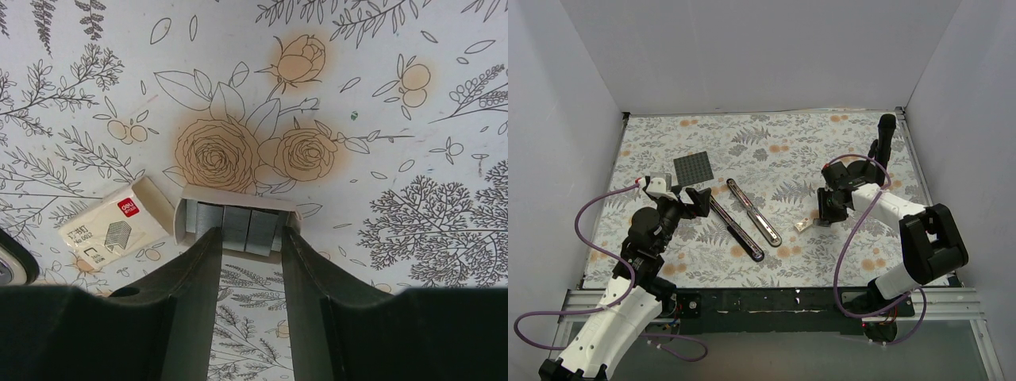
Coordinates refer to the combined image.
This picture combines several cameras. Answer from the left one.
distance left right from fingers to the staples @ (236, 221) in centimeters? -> Left 0.7 cm
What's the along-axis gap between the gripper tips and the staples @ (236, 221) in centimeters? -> 0.5 cm
